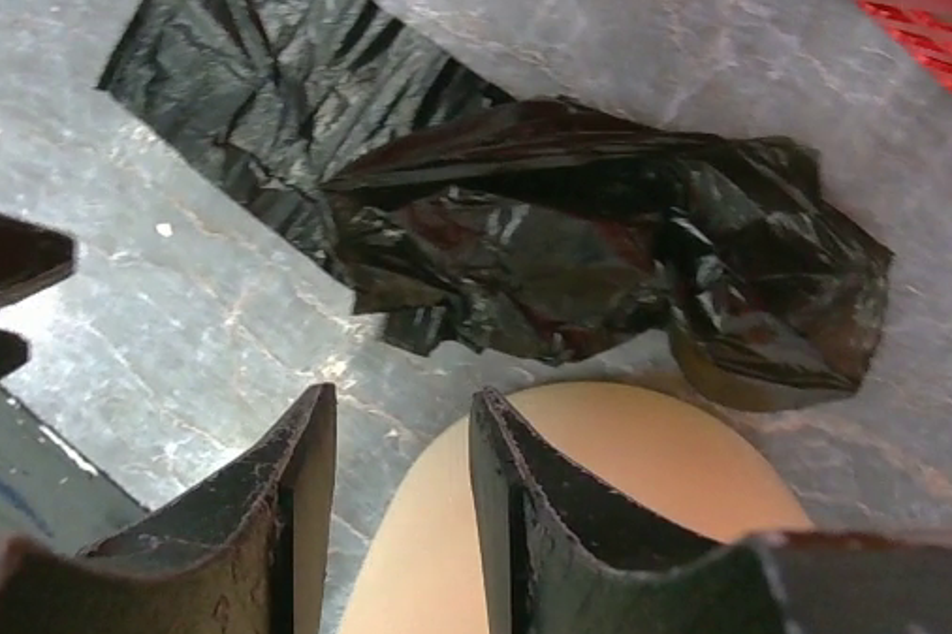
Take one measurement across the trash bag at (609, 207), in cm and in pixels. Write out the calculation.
Physical size ≈ 9.5 cm
Opposite edges: (584, 358), (625, 121)
Size in pixels = √((625 − 584)² + (358 − 121)²) = 241 px
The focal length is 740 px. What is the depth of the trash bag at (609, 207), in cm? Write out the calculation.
Depth = focal length × physical size ÷ size in pixels = 740 × 9.5 ÷ 241 = 29.2 cm
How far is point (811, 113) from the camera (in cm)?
30.5
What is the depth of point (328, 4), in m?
0.322
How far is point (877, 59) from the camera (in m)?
0.294
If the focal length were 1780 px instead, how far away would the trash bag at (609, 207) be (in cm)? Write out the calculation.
Depth = focal length × physical size ÷ size in pixels = 1780 × 9.5 ÷ 241 = 70.2 cm
